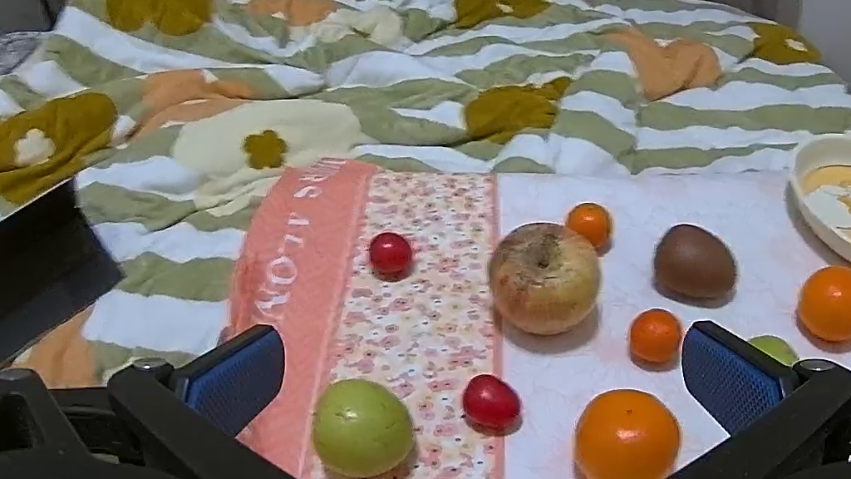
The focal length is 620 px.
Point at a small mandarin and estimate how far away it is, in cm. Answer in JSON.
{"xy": [656, 335], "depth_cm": 37.0}
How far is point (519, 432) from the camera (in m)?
0.343
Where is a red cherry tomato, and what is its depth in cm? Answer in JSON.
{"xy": [489, 402], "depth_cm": 33.6}
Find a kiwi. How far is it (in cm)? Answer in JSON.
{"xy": [695, 263], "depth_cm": 41.4}
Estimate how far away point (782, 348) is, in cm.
33.1
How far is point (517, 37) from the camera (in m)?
1.220
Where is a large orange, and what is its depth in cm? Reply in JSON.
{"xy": [627, 439], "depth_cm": 29.2}
